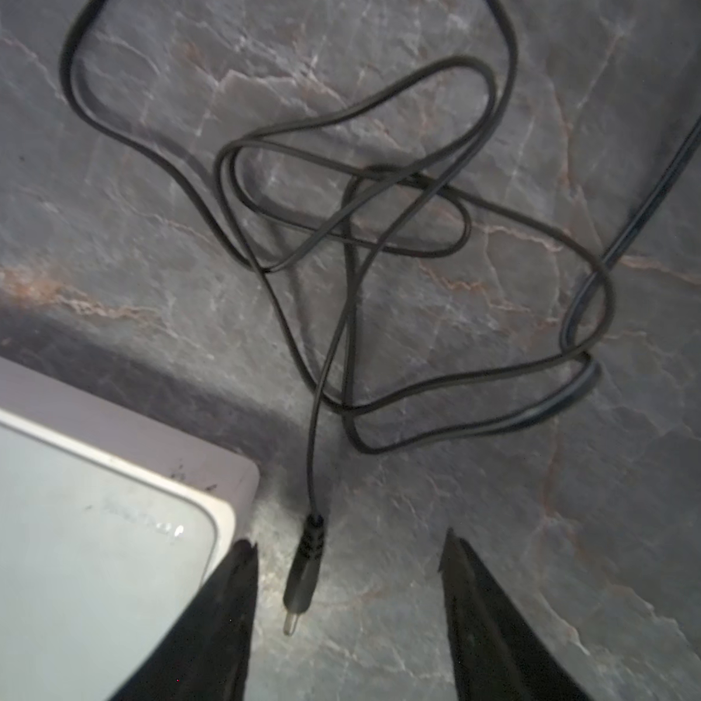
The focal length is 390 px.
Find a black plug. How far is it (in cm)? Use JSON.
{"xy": [309, 551], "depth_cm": 11.0}
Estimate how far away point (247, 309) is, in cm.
10.6
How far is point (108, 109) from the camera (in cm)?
10.2
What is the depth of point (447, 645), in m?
0.115
